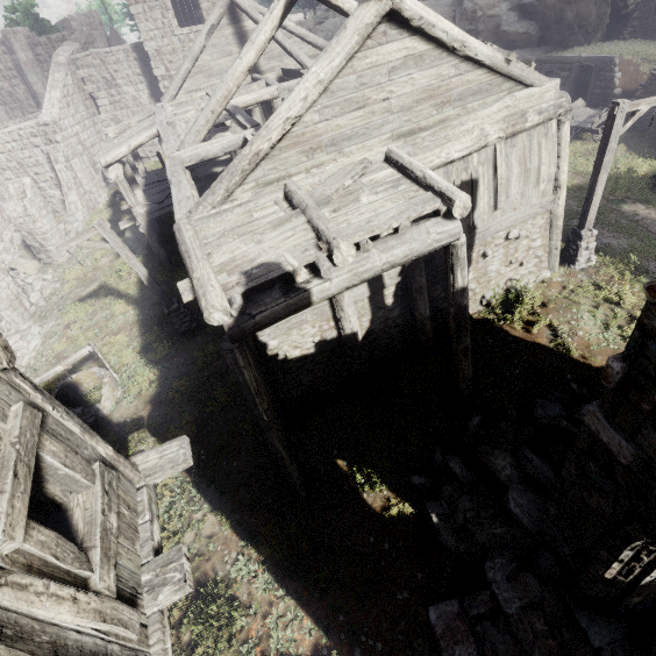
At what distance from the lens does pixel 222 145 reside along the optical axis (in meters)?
10.3

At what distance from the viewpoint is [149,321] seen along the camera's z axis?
1537 centimetres

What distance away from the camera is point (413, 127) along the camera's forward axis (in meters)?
7.61

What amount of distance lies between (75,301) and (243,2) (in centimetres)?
1507

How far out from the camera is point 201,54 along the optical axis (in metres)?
16.5

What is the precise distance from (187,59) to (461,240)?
53.7ft

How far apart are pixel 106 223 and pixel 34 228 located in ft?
37.1

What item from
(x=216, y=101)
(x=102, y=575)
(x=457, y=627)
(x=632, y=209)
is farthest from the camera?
(x=632, y=209)

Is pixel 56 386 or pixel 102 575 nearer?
pixel 102 575

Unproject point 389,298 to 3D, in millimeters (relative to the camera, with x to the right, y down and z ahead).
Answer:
(1634, -809, 9785)

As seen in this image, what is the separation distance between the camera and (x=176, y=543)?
939 cm

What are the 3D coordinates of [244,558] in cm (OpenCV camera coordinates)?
(-185, 516, 868)

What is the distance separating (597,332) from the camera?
10063 mm

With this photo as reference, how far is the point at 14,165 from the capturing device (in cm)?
2239

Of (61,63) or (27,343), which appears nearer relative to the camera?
(27,343)

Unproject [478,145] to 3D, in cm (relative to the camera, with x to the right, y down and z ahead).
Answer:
(343, -415, 815)

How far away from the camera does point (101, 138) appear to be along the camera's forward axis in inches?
1000

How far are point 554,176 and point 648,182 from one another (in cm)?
898

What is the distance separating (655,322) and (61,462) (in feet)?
18.8

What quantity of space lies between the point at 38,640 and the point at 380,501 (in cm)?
704

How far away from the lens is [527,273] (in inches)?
447

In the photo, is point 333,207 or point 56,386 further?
point 56,386

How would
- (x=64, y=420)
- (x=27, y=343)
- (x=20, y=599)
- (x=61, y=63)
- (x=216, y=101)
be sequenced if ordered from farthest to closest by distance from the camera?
1. (x=61, y=63)
2. (x=27, y=343)
3. (x=216, y=101)
4. (x=64, y=420)
5. (x=20, y=599)
